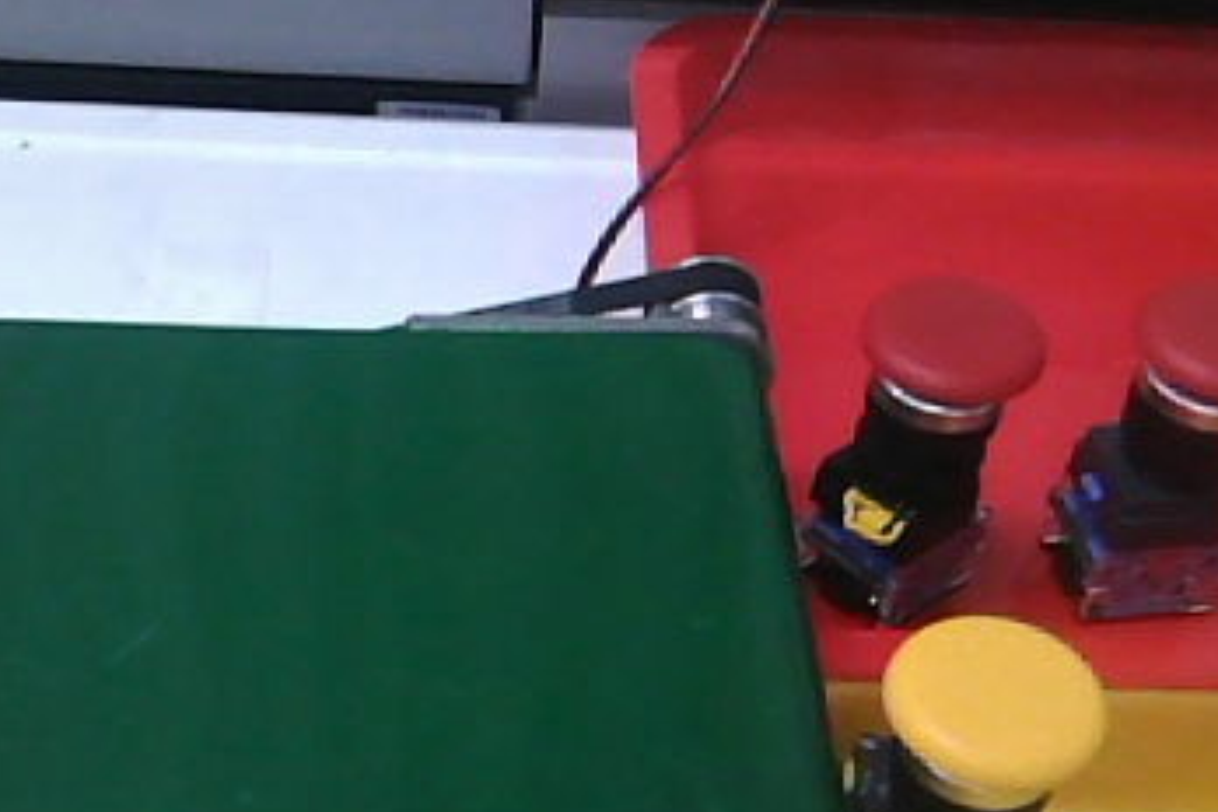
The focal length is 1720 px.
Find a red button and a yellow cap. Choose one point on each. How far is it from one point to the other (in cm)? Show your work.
Red button: pixel (946, 337), depth ≈ 36.0 cm
Yellow cap: pixel (1002, 712), depth ≈ 29.7 cm
Offset in the image plane ≈ 7.6 cm
Depth offset = 36.0 - 29.7 = 6.3 cm
Total distance = sqrt(offset in the image plane^2 + depth offset^2) = sqrt(7.6^2 + 6.3^2) = 9.9 cm
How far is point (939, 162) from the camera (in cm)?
53.1
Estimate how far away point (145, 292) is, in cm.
48.3
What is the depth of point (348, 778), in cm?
29.2
